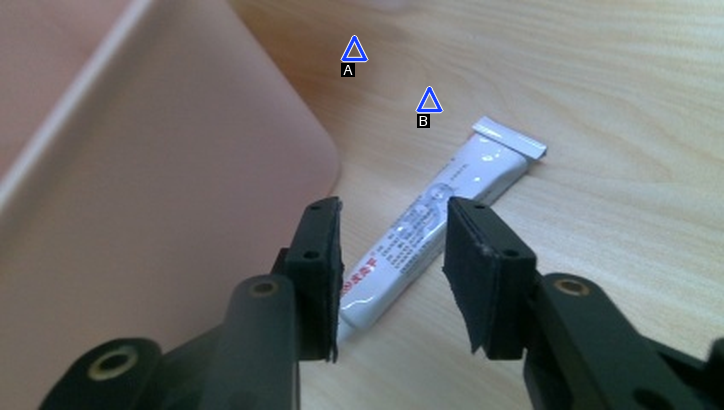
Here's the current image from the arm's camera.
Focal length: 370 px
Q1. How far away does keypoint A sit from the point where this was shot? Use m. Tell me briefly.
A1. 0.221 m from the camera.

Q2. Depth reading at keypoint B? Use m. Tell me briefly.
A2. Maybe 0.195 m.

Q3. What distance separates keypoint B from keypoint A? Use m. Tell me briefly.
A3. Somewhere around 0.061 m.

